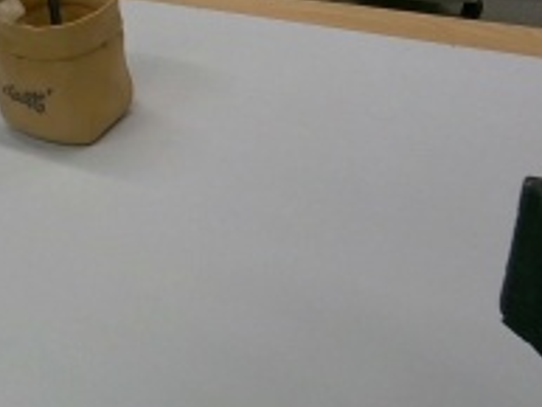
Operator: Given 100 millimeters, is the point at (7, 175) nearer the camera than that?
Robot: No.
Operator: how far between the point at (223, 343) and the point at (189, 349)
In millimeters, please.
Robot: Approximately 13 millimeters.
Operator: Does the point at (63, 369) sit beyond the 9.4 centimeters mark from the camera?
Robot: Yes.
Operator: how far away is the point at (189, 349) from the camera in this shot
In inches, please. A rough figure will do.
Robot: Approximately 10 inches.
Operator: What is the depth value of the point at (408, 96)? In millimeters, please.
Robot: Approximately 388 millimeters.
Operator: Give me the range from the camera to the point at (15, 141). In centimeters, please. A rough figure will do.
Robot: Approximately 35 centimeters.
